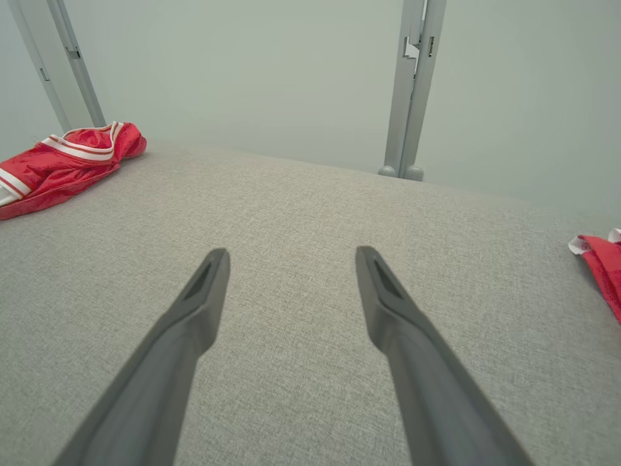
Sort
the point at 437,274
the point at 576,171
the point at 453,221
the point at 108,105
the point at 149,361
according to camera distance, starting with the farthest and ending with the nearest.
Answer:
the point at 108,105
the point at 576,171
the point at 453,221
the point at 437,274
the point at 149,361

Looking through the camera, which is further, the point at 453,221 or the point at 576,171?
the point at 576,171

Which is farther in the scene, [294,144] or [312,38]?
[294,144]

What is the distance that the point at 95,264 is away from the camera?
0.28m

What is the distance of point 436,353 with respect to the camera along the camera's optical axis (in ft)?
0.23

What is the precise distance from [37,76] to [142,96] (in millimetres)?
294

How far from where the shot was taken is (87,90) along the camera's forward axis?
911mm

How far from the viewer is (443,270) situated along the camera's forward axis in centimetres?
27.2

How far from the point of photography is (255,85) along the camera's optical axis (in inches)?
29.17

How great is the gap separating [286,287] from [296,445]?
110mm

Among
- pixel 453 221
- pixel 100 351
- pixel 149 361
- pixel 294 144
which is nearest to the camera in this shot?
pixel 149 361

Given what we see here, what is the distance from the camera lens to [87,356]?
0.699ft

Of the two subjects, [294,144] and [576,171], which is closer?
[576,171]

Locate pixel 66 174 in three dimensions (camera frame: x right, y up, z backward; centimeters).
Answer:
(-31.8, 7.7, -38.2)

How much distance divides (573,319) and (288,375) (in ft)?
0.67

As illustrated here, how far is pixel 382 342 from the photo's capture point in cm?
8.4

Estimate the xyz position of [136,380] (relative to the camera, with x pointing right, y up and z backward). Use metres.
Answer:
(-0.034, -0.029, -0.058)

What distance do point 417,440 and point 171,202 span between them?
362 mm

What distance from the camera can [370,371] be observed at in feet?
0.66

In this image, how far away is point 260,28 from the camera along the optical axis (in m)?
0.66

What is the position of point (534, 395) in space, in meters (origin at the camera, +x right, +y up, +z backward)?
(0.130, -0.095, -0.192)

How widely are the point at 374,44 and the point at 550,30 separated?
0.28m
